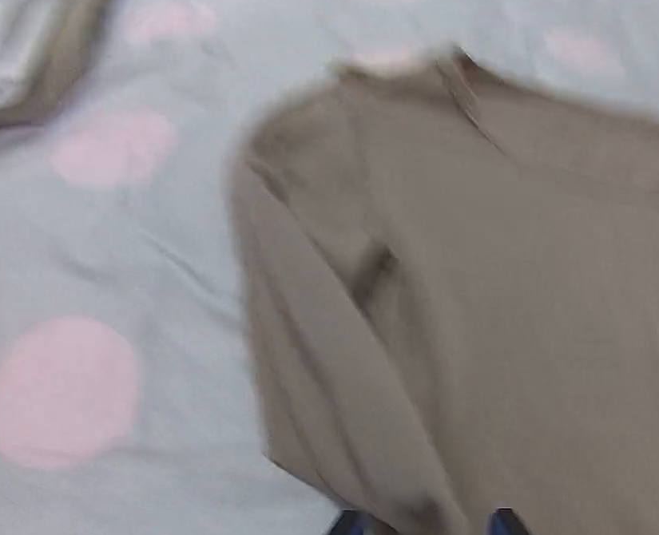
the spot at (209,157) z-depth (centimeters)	31.4
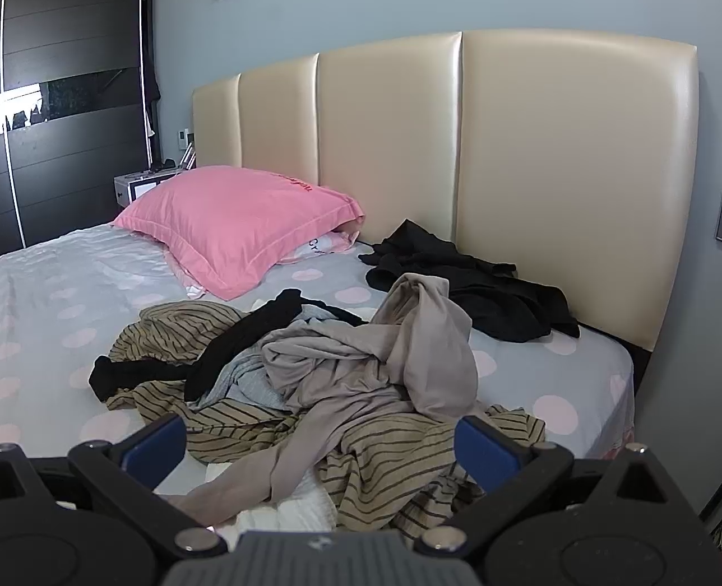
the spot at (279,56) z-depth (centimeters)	122.3
